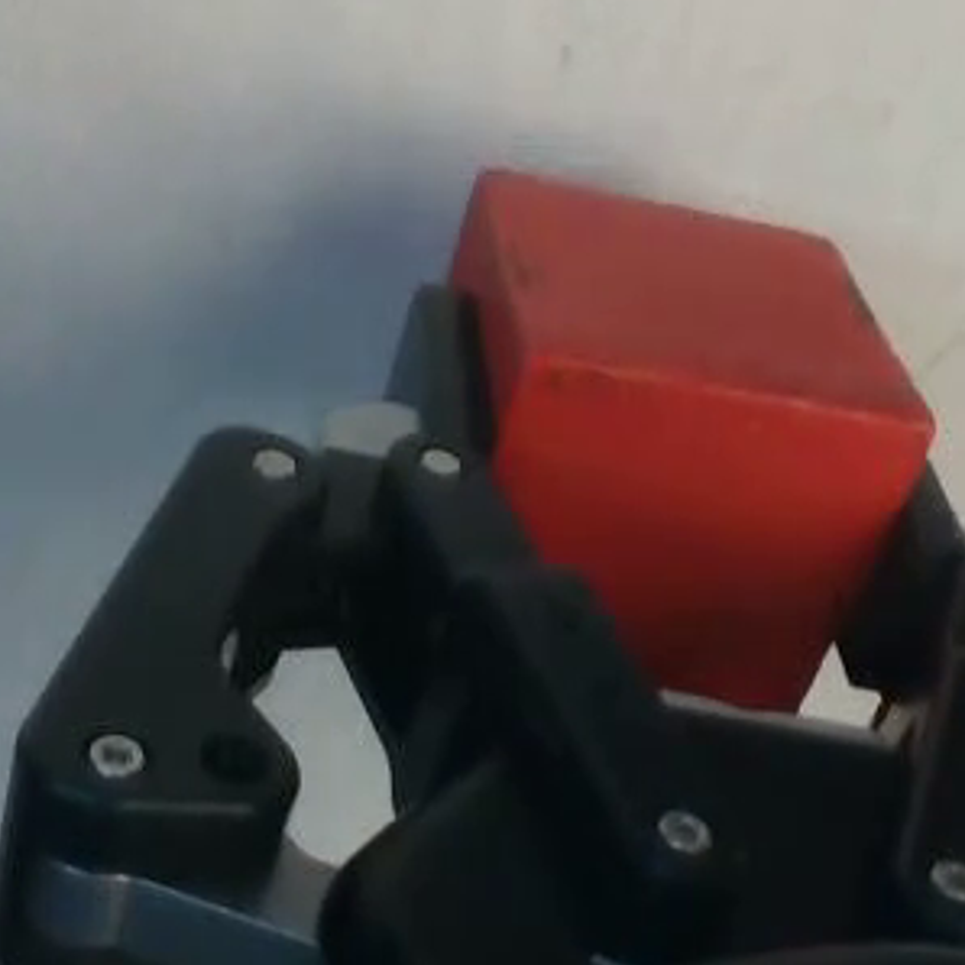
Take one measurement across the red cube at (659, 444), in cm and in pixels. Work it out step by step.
Physical span ≈ 4.6 cm
Edges: (489, 408), (907, 497)
Span in the image = √((907 - 489)² + (497 - 408)²) = 427 px
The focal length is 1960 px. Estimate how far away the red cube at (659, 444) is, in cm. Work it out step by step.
Distance from the camera = focal length · physical span / span in the image = 1960 · 4.6 / 427 = 21.1 cm
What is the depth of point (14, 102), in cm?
27.9
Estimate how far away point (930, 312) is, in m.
0.316
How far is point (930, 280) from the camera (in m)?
0.313
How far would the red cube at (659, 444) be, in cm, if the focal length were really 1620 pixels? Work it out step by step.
Distance from the camera = focal length · physical span / span in the image = 1620 · 4.6 / 427 = 17.5 cm
